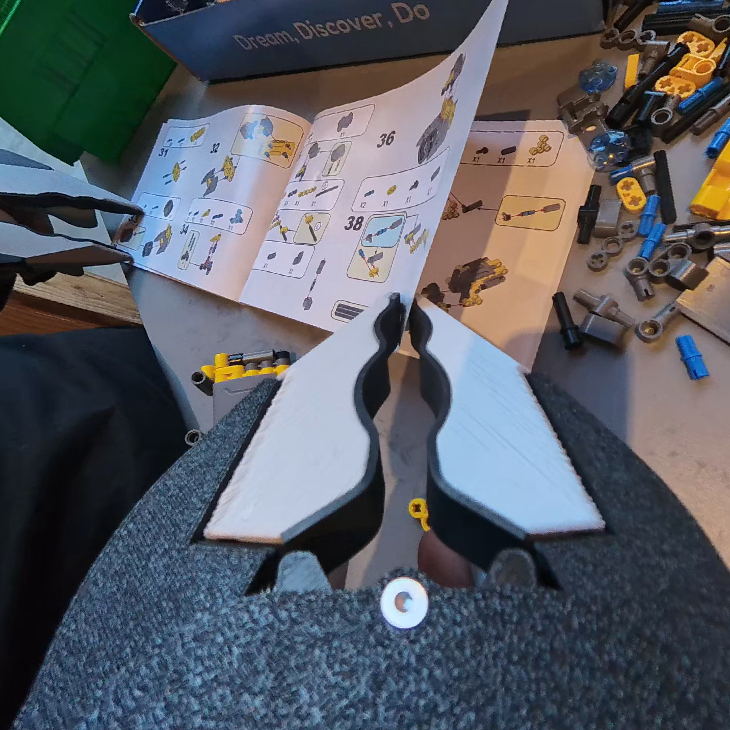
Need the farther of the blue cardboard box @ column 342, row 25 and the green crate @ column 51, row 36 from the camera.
The green crate
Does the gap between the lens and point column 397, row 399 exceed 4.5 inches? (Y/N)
Y
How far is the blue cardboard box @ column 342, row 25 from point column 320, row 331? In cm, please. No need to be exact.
18 centimetres
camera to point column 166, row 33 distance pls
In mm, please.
297 millimetres
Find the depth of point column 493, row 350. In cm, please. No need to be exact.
10 centimetres
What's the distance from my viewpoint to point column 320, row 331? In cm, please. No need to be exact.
23 centimetres
